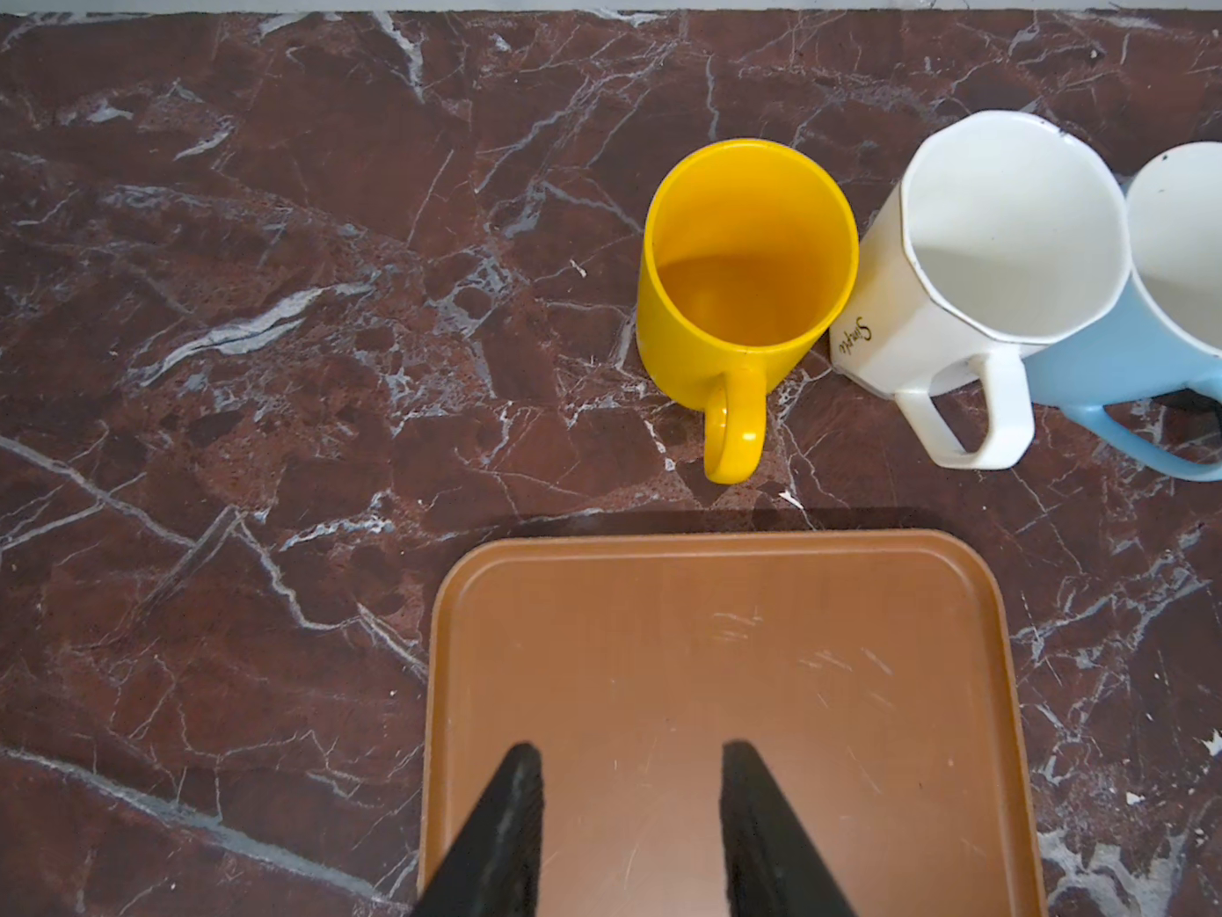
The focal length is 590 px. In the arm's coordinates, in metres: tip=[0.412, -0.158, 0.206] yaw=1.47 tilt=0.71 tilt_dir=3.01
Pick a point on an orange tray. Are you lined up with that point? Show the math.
Orange tray: at (626, 653)
Going straight down, the gripper lands at: (613, 662)
Error right in the image: about 0.006 m
Error up in the image: about 0.004 m
Image right, in the arm's axes = (cos(yaw), sin(yaw)) = (cos(1.47), sin(1.47)) = (0.101, 0.995)
Image up, in the arm's axes = (-sin(yaw), cos(yaw)) = (-0.995, 0.101)
Move = error right * image right + error up * image up = 0.006 * (0.101, 0.995) + 0.004 * (-0.995, 0.101) = (-0.003, 0.006) m
Goal = tip + move = (0.412, -0.158) + (-0.003, 0.006) = (0.409, -0.152) m
Distance to move = sqrt((-0.003)^2 + 0.006^2) = 0.007 m
Lined up (within 0.02 m)? 0.007 < 0.02, so yes
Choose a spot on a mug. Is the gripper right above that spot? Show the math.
Mug: at (995, 243)
Going straight down, the gripper lands at: (613, 662)
Error right in the image: about 0.163 m
Error up in the image: about 0.164 m
Image right, in the arm's axes = (cos(yaw), sin(yaw)) = (cos(1.47), sin(1.47)) = (0.101, 0.995)
Image up, in the arm's axes = (-sin(yaw), cos(yaw)) = (-0.995, 0.101)
Move = error right * image right + error up * image up = 0.163 * (0.101, 0.995) + 0.164 * (-0.995, 0.101) = (-0.147, 0.179) m
Goal = tip + move = (0.412, -0.158) + (-0.147, 0.179) = (0.265, 0.021) m
Distance to move = sqrt((-0.147)^2 + 0.179^2) = 0.232 m
Lined up (within 0.02 m)? 0.232 >= 0.02, so no
